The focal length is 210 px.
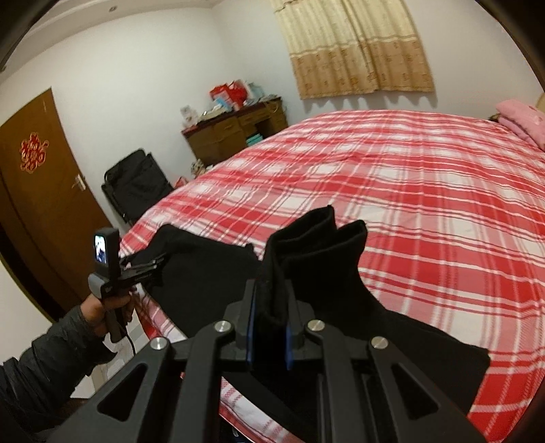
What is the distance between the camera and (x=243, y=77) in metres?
2.391

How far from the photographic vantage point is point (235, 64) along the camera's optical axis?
2.281 m

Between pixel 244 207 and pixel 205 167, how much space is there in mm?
2016

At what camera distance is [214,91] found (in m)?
2.126

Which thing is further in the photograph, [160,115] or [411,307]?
[160,115]

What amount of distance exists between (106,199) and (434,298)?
7.821 feet

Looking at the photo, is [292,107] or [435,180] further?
[292,107]

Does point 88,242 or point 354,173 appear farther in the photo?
point 88,242

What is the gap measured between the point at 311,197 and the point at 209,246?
0.222 meters

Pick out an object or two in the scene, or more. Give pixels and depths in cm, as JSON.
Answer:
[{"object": "bunched cuffs", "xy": [317, 235], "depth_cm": 13.9}]

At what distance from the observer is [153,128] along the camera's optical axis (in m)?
1.837

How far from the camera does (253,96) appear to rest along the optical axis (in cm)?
234.7

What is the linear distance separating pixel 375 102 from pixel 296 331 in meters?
2.445

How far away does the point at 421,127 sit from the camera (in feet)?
2.052

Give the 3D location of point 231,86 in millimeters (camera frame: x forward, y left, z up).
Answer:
(2143, 436, 1846)

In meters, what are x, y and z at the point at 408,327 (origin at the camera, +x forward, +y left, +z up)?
(0.155, -0.140, -0.094)

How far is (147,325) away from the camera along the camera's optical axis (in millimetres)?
303

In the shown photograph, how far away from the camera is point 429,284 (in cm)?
18.4
